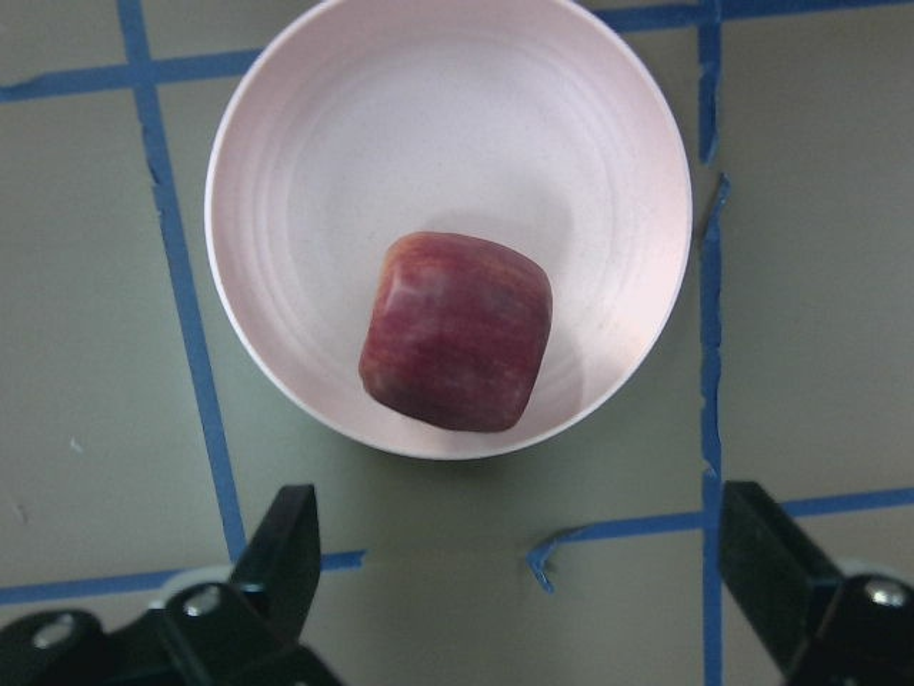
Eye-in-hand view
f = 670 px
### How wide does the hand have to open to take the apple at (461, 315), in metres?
0.061 m

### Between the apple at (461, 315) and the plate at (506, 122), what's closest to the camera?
The apple

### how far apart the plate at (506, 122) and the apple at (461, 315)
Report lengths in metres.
0.099 m

